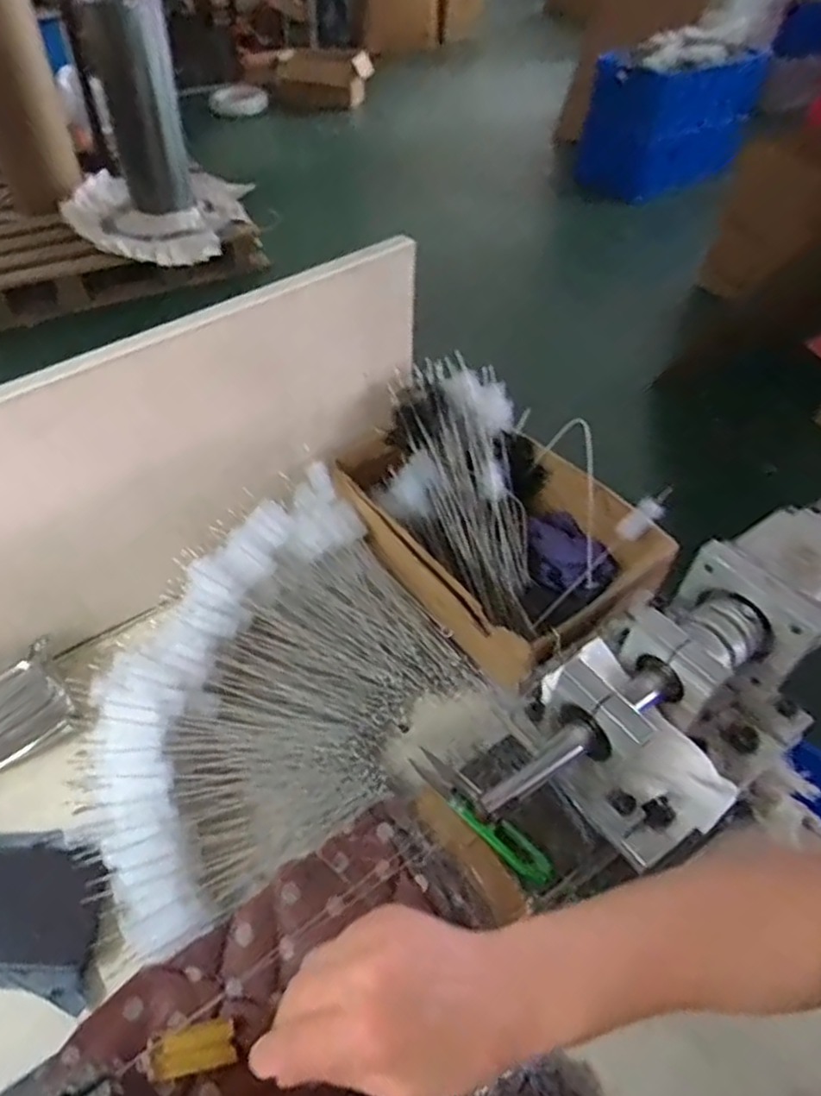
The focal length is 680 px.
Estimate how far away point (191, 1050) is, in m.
0.39
